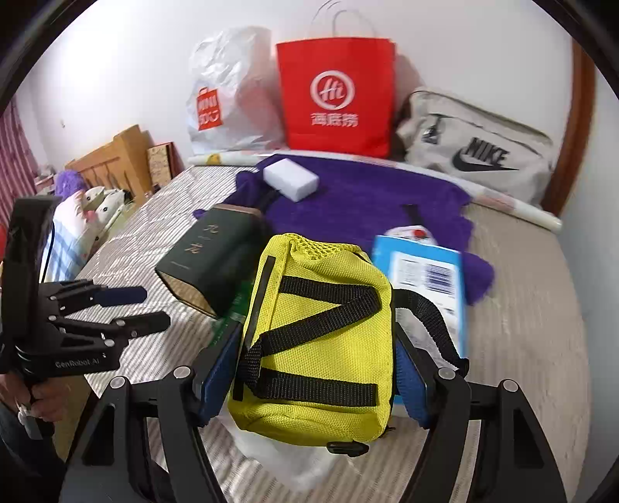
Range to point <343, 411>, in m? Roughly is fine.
~0.08 m.
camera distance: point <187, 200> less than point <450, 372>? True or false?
False.
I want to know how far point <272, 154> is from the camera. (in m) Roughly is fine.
~0.45 m.
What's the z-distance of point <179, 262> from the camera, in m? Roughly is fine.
~0.22 m.
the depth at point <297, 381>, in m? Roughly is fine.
~0.09 m.
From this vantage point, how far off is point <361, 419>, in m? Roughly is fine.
~0.08 m.
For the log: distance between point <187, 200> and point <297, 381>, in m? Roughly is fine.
~0.46 m.
